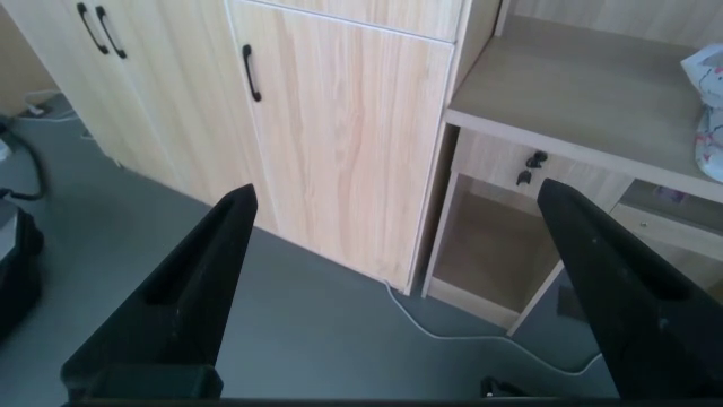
Is pixel (199, 206) or pixel (334, 311) the nearer one? Reply in plain English.
=> Pixel (334, 311) is closest.
Quick one: depth of pixel (486, 180)? Reply in plain English.
=> Depth: 26.1 inches.
Along the viewing direction, how far away is pixel (529, 51)? Reply in plain English.
=> Estimated at 27.9 inches.
Is the separation between pixel (325, 286) and the camera under 90 inches?
=> yes
What's the distance to pixel (670, 341) from the camera position? Reply in plain English.
=> The depth is 3.0 inches.
Let me know the depth of pixel (219, 18). Reply in plain English.
=> Looks like 26.1 inches.
